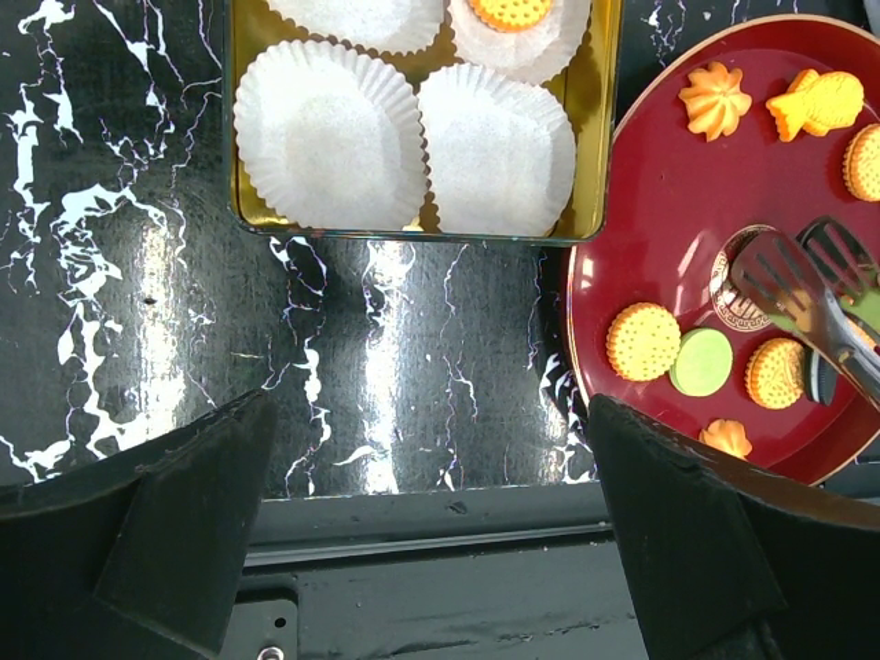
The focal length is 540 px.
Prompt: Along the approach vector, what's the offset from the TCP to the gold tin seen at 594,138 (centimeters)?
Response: The along-axis distance from the fingertips to the gold tin seen at 594,138 works out to 16.3 centimeters.

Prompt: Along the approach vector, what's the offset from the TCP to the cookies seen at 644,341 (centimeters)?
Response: The along-axis distance from the fingertips to the cookies seen at 644,341 works out to 12.4 centimeters.

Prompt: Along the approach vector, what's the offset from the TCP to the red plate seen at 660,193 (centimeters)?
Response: The along-axis distance from the fingertips to the red plate seen at 660,193 works out to 19.1 centimeters.

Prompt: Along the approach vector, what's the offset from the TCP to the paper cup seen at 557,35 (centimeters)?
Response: The along-axis distance from the fingertips to the paper cup seen at 557,35 works out to 21.6 centimeters.

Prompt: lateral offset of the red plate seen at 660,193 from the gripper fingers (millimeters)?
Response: The TCP must translate sideways to align with the red plate seen at 660,193, by 132 millimeters to the right.

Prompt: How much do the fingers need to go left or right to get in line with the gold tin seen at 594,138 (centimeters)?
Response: The horizontal offset in the image from the tool tip to the gold tin seen at 594,138 is 7.6 centimeters to the right.

